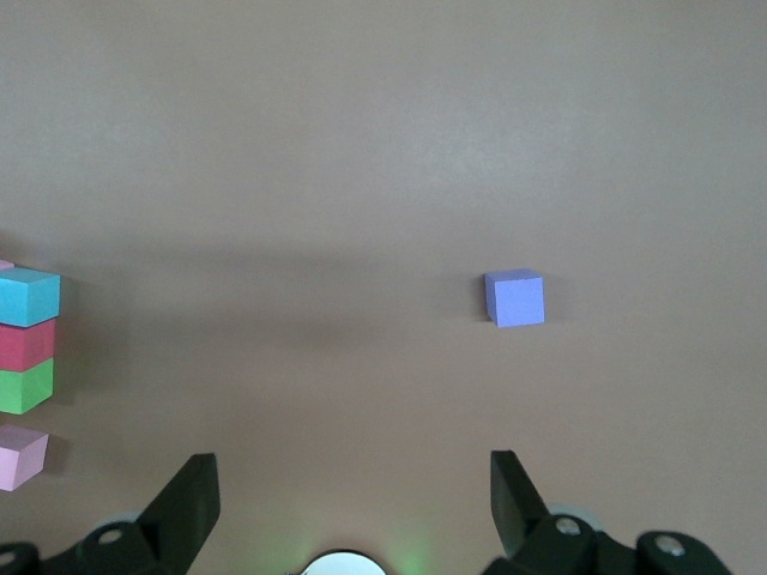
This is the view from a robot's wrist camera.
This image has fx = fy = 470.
The gripper's maximum opening is 2.9 centimetres. Is the blue cube at 512,290 narrow enough to go between the fingers? Write 1 for yes and 0 for no. -> 0
Does the pink block at 22,446 appear to the left or to the right of the blue cube at 512,290 in the frame? -> left
which way does the blue cube at 512,290 move in the image to get to the pink block at 22,446, up or down? -> down
